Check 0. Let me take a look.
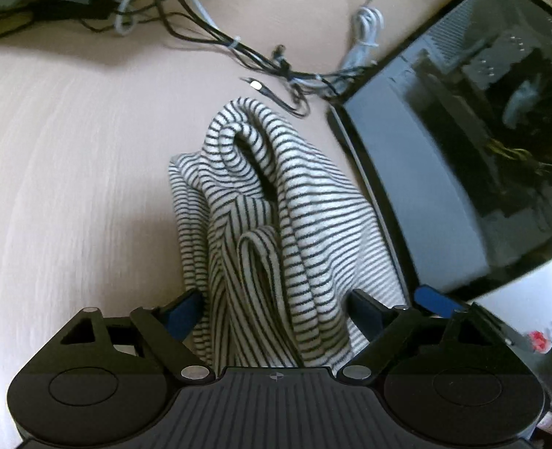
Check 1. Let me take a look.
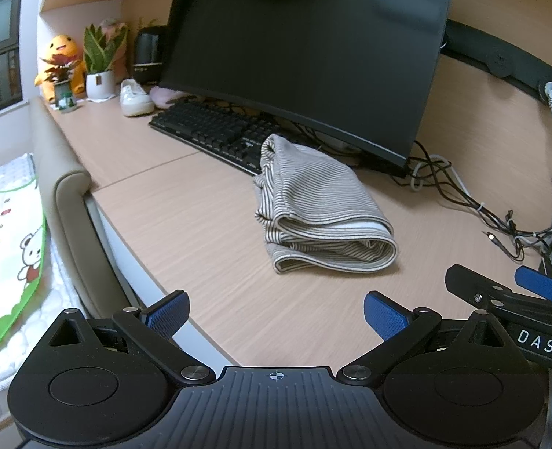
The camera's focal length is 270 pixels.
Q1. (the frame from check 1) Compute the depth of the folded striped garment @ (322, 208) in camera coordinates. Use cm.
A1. about 31.6 cm

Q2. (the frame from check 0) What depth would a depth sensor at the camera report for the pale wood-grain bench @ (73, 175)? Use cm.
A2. about 14.5 cm

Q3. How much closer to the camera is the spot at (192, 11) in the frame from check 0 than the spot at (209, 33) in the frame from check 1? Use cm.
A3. 25.5 cm

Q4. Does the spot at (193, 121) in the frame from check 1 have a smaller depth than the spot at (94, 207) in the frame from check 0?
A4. no

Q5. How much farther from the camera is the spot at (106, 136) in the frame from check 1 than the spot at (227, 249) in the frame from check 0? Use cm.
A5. 46.4 cm

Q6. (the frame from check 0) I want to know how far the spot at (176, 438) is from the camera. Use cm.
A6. about 3.5 cm

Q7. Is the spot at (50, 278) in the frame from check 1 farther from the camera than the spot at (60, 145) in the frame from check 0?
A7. yes

